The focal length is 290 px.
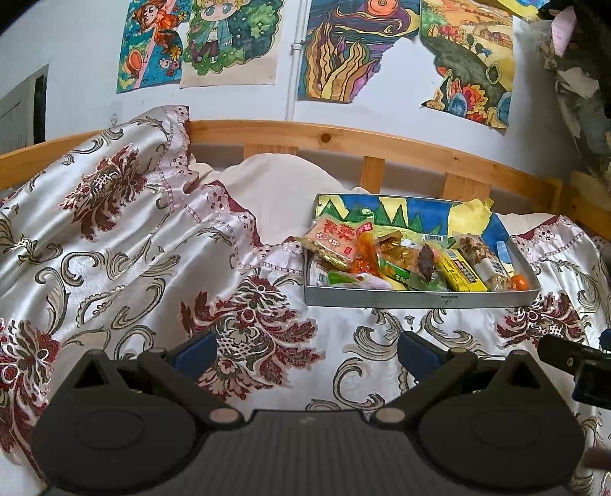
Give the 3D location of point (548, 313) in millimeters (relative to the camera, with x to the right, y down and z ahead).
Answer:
(343, 67, 291)

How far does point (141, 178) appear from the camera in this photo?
401 millimetres

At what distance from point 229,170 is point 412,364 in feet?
1.612

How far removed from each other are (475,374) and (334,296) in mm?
256

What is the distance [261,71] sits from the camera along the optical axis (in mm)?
540

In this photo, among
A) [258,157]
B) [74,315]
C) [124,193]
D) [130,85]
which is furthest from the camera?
[130,85]

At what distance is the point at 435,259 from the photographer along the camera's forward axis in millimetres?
376

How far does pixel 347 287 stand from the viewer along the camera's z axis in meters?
0.329

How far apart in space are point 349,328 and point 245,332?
0.114 meters

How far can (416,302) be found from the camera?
1.102 ft

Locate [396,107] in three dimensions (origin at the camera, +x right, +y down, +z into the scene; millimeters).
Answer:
(200, -359, 547)

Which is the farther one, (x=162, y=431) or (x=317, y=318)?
(x=317, y=318)

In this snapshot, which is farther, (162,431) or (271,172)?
(271,172)

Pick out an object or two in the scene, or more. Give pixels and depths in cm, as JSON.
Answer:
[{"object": "orange packet", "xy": [365, 253], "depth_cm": 37.1}, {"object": "silver metal tray", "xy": [420, 300], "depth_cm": 33.3}, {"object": "yellow box", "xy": [460, 273], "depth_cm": 35.8}, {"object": "white pillow", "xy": [279, 183], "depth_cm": 51.2}]

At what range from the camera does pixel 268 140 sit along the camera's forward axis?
1.836ft

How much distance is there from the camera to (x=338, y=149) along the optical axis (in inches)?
21.63

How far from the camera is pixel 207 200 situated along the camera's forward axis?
408 mm

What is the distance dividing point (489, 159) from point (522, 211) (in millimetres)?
155
